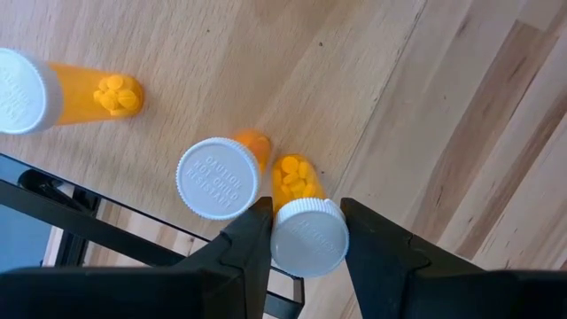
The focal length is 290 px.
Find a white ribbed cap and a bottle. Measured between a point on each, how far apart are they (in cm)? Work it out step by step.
White ribbed cap: at (219, 173), depth ~ 9.1 cm
Bottle: at (54, 93), depth ~ 9.1 cm
Gap in the image plane ~ 5.9 cm
Depth gap = 9.1 - 9.1 = 0.0 cm
Distance = sqrt(gap in the image plane**2 + depth gap**2) = sqrt(5.9**2 + 0.0**2) = 5.9 cm
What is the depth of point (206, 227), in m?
0.161
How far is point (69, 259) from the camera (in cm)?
32.2
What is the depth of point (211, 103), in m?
0.146
